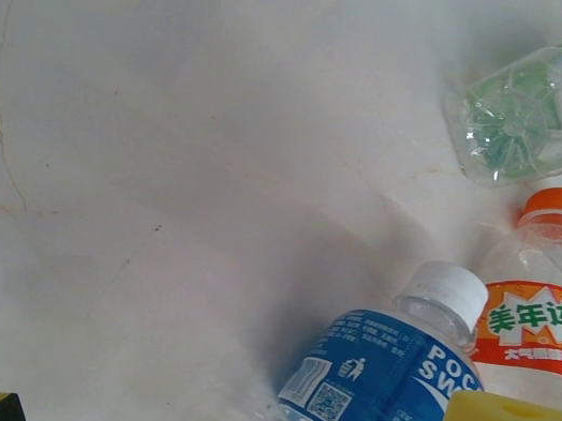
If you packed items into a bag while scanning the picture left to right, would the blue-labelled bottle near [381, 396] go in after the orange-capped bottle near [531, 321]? no
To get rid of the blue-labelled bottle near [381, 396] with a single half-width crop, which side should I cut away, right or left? right
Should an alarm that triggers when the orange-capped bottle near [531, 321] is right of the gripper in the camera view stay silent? no
